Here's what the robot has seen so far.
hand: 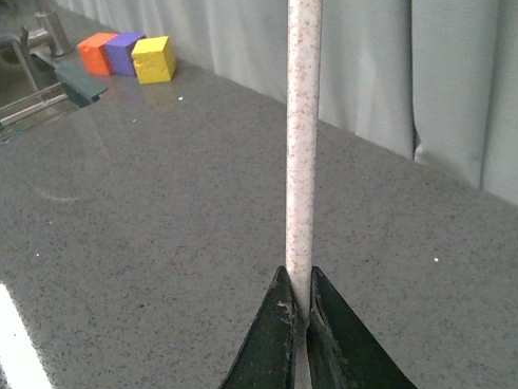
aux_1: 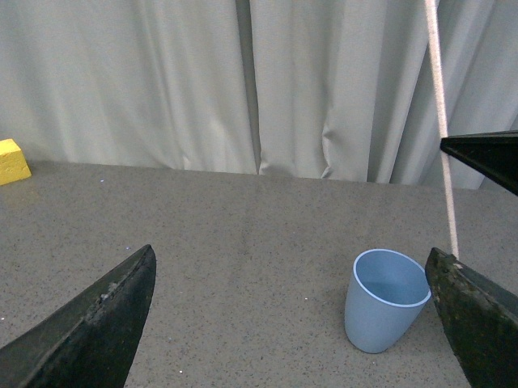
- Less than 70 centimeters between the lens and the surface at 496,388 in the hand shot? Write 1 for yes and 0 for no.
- 1
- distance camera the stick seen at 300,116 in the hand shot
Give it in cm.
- ~8.1 centimeters.
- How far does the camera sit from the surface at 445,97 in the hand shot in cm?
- ~42.6 centimeters.
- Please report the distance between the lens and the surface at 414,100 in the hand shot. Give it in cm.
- ~45.4 centimeters.
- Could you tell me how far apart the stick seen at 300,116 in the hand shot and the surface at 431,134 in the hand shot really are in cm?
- ~43.0 centimeters.
